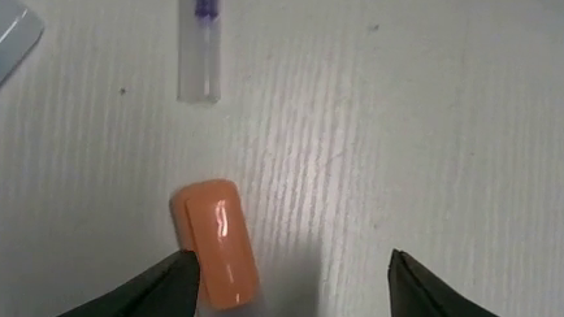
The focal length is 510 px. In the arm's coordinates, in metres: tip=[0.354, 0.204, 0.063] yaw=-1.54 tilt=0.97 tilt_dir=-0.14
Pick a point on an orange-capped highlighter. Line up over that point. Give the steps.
Orange-capped highlighter: at (207, 212)
Going straight down, the gripper lands at: (266, 257)
Error right in the picture ≈ -0.023 m
Error up in the picture ≈ 0.017 m
Picture right, in the arm's axes = (cos(yaw), sin(yaw)) = (cos(-1.54), sin(-1.54)) = (0.031, -1.000)
Picture up, in the arm's axes = (-sin(yaw), cos(yaw)) = (1.000, 0.031)
Move = error right × picture right + error up × picture up = -0.023 × (0.031, -1.000) + 0.017 × (1.000, 0.031) = (0.016, 0.024) m
New position = tip + move = (0.354, 0.204) + (0.016, 0.024) = (0.370, 0.228) m
Length of the move = √(0.016² + 0.024²) = 0.029 m
Lined up already (within 0.02 m)? 0.029 ≥ 0.02, so no
